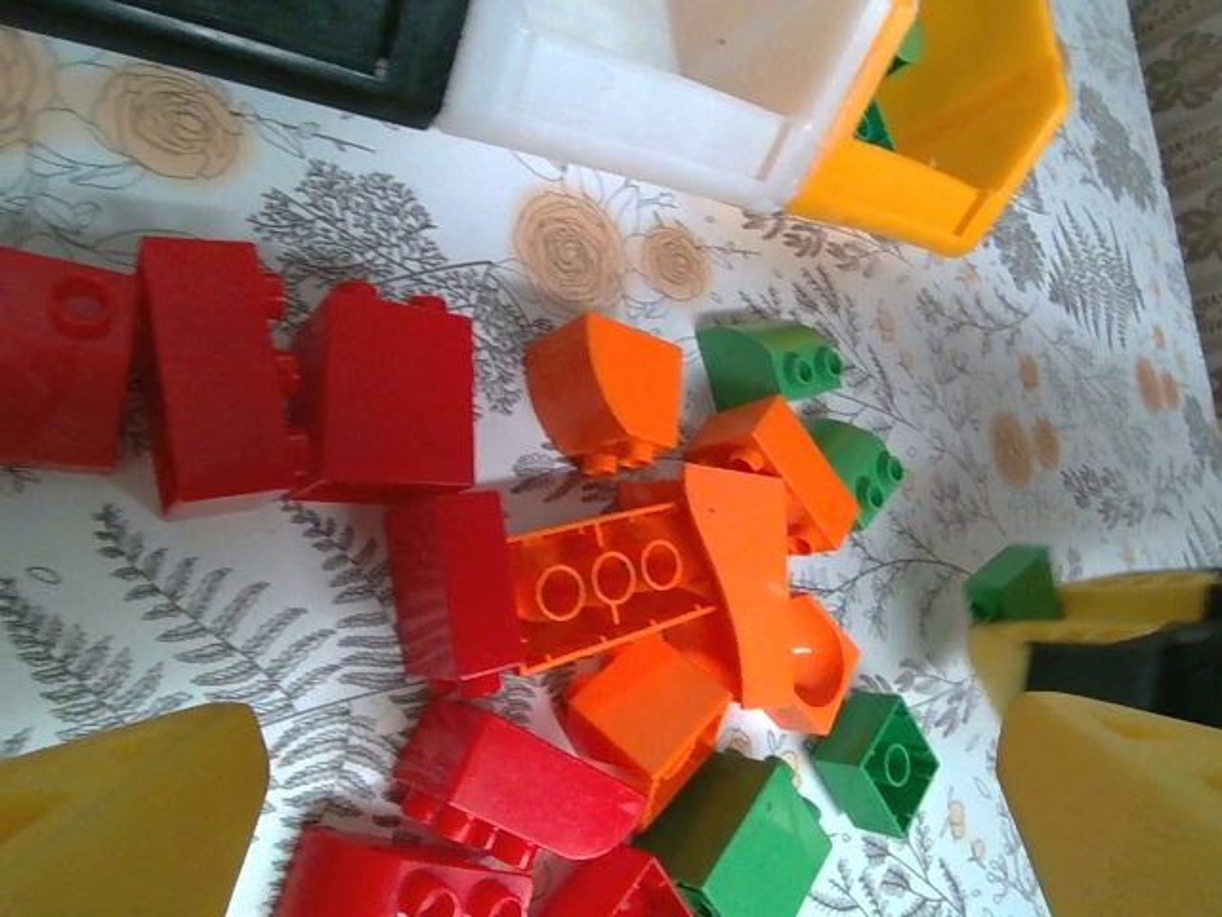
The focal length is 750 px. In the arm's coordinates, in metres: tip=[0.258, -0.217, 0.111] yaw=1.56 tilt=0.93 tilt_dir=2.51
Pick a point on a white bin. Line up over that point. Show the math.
White bin: at (650, 86)
Where the gripper would land: (371, 700)
Offset right in the image ≈ 0.046 m
Offset up in the image ≈ 0.155 m
Image right, in the arm's axes = (cos(yaw), sin(yaw)) = (cos(1.56), sin(1.56)) = (0.011, 1.000)
Image up, in the arm's axes = (-sin(yaw), cos(yaw)) = (-1.000, 0.011)
Move = offset right × image right + offset up × image up = 0.046 × (0.011, 1.000) + 0.155 × (-1.000, 0.011) = (-0.154, 0.048) m
New position = tip + move = (0.258, -0.217) + (-0.154, 0.048) = (0.104, -0.169) m
Distance to move = √((-0.154)² + 0.048²) = 0.161 m
Lined up before moving (within 0.02 m)? 0.161 ≥ 0.02, so no
